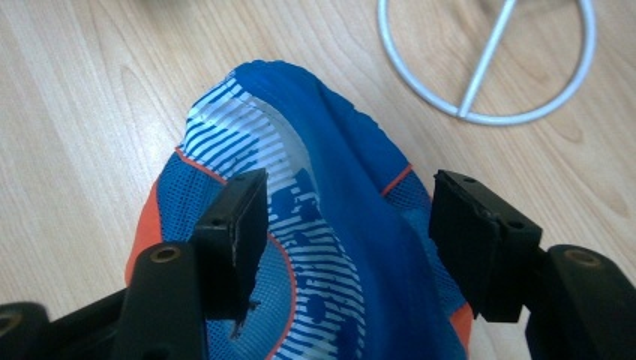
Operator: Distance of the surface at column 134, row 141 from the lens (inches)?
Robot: 7.1 in
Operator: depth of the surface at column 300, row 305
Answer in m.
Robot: 0.147 m
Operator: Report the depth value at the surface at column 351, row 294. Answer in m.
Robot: 0.128 m
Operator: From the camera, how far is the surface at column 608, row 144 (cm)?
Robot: 19.9 cm
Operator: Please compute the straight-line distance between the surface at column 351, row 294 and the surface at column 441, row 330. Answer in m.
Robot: 0.034 m
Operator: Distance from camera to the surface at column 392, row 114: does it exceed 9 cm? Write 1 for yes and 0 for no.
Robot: 1
